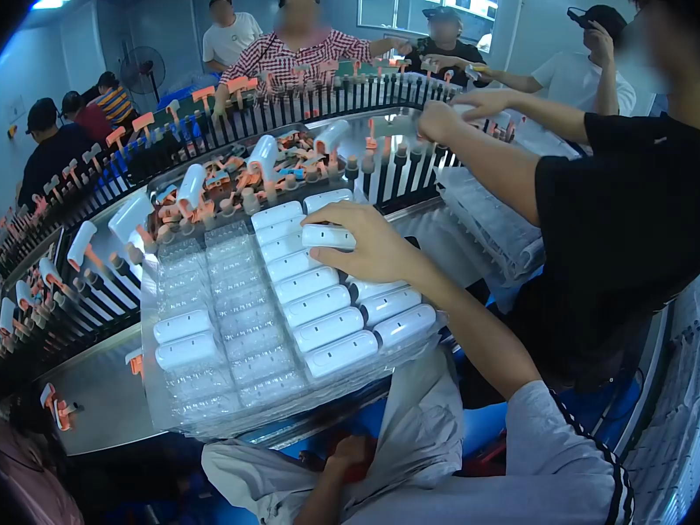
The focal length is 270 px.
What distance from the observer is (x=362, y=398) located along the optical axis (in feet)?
3.862

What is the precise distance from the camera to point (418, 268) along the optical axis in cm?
30.6

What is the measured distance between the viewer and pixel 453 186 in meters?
0.573

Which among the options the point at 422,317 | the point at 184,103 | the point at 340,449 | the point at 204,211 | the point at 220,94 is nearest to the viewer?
the point at 422,317

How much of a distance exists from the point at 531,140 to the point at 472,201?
0.514 metres

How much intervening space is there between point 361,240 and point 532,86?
129.0cm

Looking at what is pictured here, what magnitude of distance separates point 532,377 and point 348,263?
0.301 m

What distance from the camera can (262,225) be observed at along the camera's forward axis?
1.185 ft

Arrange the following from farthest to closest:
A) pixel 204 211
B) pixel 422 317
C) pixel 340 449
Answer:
pixel 340 449, pixel 204 211, pixel 422 317

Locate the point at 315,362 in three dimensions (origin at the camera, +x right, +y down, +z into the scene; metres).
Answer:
(-0.034, 0.097, 0.247)

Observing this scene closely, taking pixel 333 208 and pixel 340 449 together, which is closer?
pixel 333 208

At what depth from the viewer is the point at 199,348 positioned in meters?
0.239

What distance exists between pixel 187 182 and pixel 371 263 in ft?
0.894

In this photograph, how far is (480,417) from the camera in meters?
0.953

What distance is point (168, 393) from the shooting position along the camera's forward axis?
7.93 inches

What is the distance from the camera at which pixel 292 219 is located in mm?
365

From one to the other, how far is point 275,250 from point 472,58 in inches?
64.58

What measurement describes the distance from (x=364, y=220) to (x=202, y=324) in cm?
21.4

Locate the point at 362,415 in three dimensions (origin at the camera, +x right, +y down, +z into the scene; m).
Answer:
(0.053, 0.703, 1.092)

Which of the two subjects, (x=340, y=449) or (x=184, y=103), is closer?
(x=340, y=449)

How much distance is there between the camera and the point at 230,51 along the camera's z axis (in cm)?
153.9

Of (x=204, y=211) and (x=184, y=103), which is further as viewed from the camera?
(x=184, y=103)

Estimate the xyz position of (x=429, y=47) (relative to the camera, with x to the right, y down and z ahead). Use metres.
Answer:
(0.464, -1.296, 1.182)
